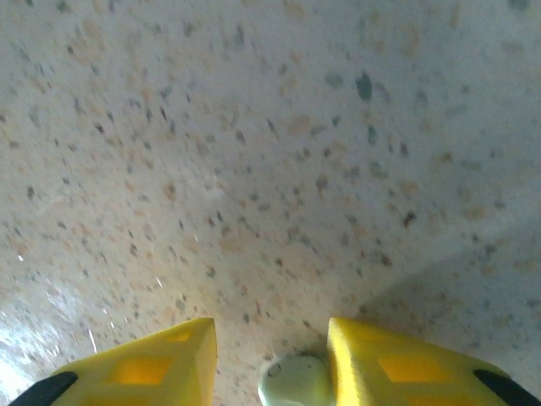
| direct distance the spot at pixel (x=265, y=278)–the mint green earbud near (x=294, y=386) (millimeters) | 29 |
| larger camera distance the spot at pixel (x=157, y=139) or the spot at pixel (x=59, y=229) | spot at pixel (x=59, y=229) |
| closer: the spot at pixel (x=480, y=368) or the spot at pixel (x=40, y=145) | spot at pixel (x=480, y=368) |
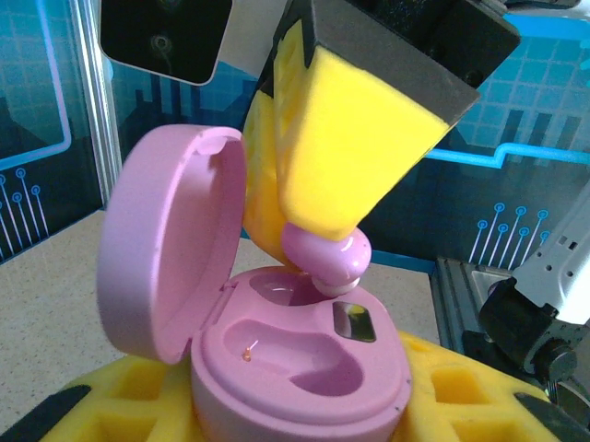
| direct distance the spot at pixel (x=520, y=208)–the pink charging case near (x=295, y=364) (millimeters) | 706 |
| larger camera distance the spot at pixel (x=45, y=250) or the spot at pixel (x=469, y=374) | spot at pixel (x=45, y=250) |
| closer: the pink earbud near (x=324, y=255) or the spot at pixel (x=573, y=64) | pink earbud near (x=324, y=255) |
